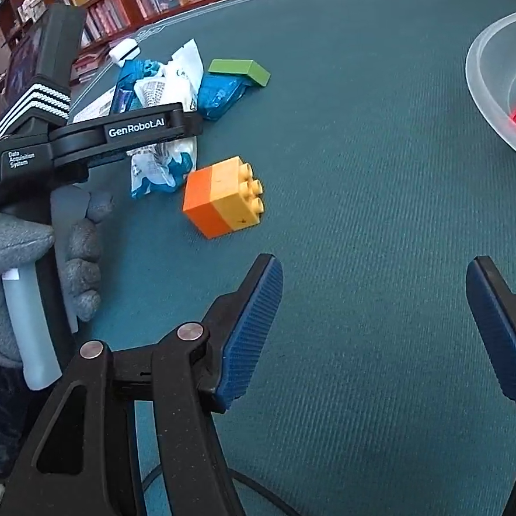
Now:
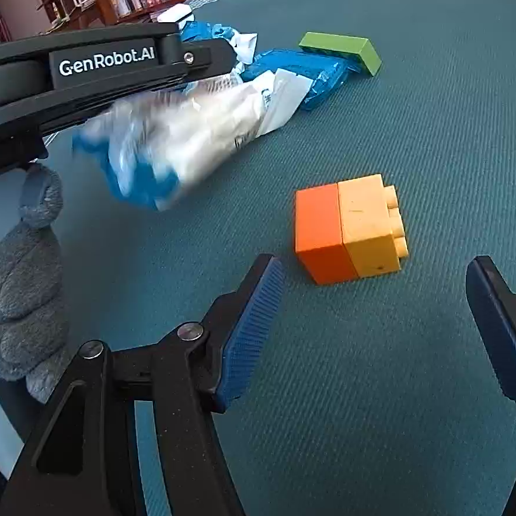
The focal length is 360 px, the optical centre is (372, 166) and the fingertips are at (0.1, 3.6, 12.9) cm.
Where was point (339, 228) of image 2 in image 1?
[208, 193]
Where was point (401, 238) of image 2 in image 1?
[253, 198]
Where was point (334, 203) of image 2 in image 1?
[208, 178]
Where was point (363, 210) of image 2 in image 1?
[222, 180]
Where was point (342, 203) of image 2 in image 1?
[212, 178]
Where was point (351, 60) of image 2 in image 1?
[243, 78]
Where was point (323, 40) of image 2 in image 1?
[221, 65]
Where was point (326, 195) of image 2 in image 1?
[204, 174]
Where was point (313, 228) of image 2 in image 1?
[194, 196]
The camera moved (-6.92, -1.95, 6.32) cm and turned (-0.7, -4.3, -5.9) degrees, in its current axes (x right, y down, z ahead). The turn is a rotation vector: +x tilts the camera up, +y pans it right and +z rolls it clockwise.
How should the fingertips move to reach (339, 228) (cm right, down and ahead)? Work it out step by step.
Match in image 1: (208, 193)
Lens distortion: too large to triangulate
Depth by eye ≈ 13.9 cm
Right of the camera = (x - centre x) × depth / focal length = (339 - 372) × 13.9 / 360 = -1.3 cm
Down from the camera = (y - centre y) × depth / focal length = (228 - 166) × 13.9 / 360 = 2.4 cm
From the fingertips = (right, down, depth) - fingertips = (-1.3, 2.4, 13.9) - (0.1, 3.6, 12.9) = (-1.4, -1.2, 1.0) cm
If I closed now, would that point be between the fingertips? maybe
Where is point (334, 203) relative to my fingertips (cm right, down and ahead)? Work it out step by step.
Match in image 1: (208, 178)
Lens distortion: too large to triangulate
Depth by eye ≈ 14.7 cm
Right of the camera = (x - centre x) × depth / focal length = (334 - 372) × 14.7 / 360 = -1.6 cm
Down from the camera = (y - centre y) × depth / focal length = (203 - 166) × 14.7 / 360 = 1.5 cm
From the fingertips = (right, down, depth) - fingertips = (-1.6, 1.5, 14.7) - (0.1, 3.6, 12.9) = (-1.7, -2.1, 1.8) cm
If I closed now, would that point be between the fingertips? no
